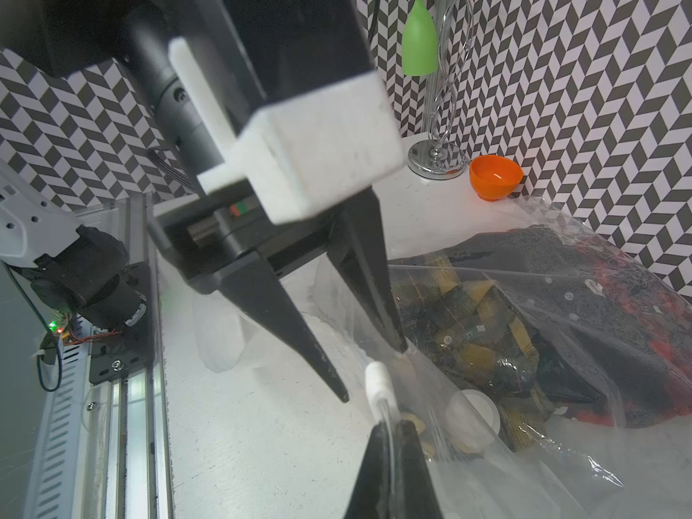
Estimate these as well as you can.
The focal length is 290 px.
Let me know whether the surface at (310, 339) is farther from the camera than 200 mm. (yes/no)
No.

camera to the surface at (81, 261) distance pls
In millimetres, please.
368

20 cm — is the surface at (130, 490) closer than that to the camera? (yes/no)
No.

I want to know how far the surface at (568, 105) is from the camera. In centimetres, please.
46.7

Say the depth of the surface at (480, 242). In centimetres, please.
51.6

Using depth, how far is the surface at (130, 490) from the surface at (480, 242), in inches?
22.8

